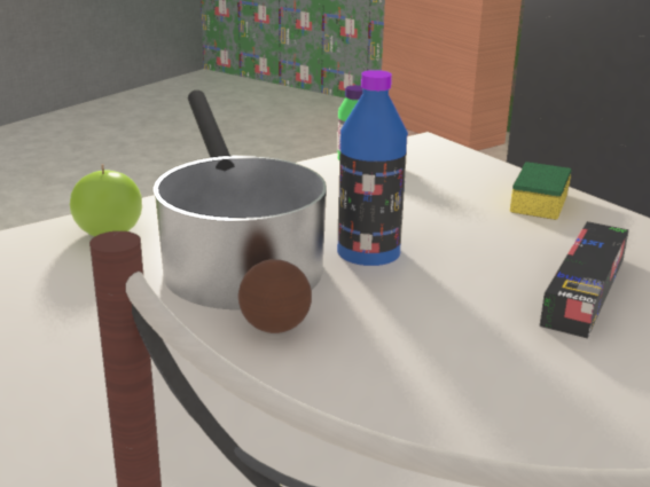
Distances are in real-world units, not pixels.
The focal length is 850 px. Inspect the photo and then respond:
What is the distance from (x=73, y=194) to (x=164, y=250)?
6.27 inches

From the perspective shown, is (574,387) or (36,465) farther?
(574,387)

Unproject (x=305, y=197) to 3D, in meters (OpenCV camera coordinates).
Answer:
(-0.021, -0.049, 0.907)

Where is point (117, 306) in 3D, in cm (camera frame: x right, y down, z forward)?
(-8.7, 2.6, 35.8)

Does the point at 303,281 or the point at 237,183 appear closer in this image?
the point at 303,281

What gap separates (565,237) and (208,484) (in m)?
0.551

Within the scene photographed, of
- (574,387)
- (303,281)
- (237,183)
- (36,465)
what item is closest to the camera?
(36,465)

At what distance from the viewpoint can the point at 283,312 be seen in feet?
2.429

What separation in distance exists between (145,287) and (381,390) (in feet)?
1.238

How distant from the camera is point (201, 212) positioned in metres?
0.927

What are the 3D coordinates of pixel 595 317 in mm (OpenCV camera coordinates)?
(254, 70, 796)

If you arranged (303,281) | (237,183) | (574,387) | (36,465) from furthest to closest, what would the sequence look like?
(237,183), (303,281), (574,387), (36,465)

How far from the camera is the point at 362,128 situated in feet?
2.775

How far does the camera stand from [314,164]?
1178mm

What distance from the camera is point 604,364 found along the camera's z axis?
29.06 inches

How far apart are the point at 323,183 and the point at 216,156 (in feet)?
0.463

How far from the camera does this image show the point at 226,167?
92.1 cm

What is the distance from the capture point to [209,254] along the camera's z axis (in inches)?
31.11

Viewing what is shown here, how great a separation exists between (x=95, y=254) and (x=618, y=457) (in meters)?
0.444

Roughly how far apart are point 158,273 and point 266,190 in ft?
0.490

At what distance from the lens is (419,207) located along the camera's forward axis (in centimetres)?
104.6

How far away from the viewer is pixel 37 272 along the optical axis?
0.876 meters
